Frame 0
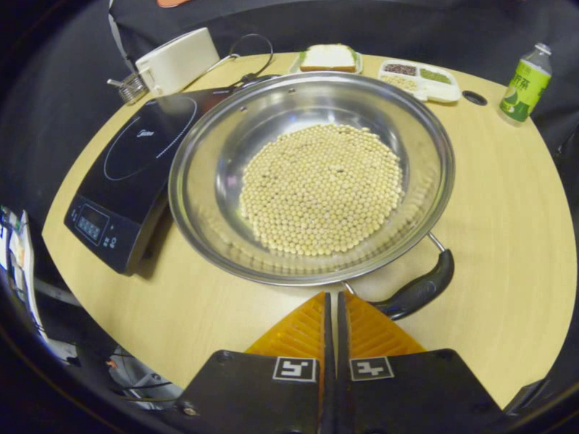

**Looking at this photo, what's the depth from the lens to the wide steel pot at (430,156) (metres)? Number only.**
0.168

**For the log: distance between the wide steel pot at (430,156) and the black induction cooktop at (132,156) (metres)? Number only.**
0.376

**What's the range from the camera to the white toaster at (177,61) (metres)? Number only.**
0.398

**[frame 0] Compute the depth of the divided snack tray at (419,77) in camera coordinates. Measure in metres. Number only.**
0.318

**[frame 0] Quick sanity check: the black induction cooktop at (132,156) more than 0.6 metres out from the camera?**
Nope.

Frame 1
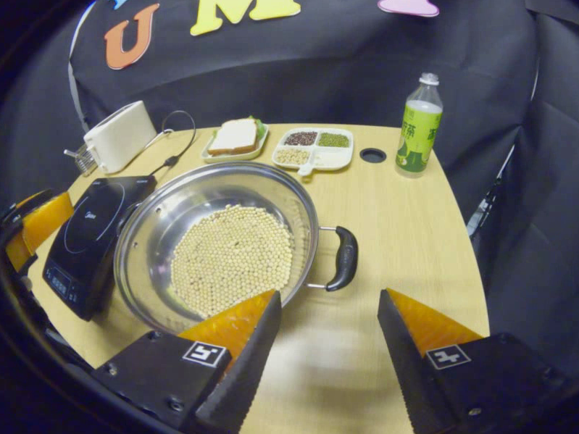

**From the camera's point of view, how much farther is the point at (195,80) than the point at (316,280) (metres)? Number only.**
0.313

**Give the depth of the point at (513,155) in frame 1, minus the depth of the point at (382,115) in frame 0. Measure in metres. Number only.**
0.260

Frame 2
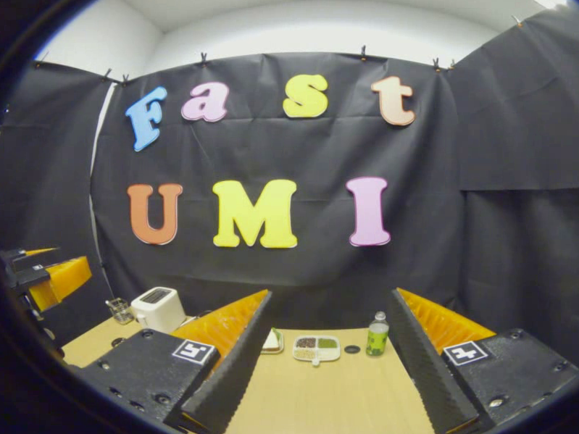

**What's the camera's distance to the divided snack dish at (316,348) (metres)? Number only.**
0.660

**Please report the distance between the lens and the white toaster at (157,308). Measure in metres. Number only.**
0.673

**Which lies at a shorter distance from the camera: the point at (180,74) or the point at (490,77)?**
point at (490,77)

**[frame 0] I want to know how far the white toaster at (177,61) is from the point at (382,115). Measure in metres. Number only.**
0.523

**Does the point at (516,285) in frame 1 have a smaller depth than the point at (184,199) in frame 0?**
Nope.

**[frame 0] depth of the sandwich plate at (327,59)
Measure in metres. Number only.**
0.357

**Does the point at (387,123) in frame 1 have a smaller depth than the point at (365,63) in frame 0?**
Nope.

